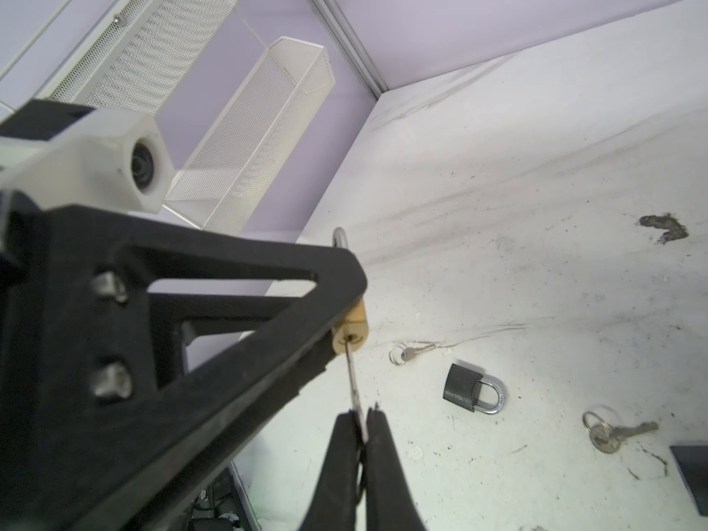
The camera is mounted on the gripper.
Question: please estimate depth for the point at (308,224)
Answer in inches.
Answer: 24.2 in

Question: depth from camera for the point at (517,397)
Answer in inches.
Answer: 9.9 in

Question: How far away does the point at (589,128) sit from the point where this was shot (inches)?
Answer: 12.5 in

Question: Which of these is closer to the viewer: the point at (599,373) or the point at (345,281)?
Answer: The point at (345,281)

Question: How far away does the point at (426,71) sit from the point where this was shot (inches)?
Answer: 24.0 in

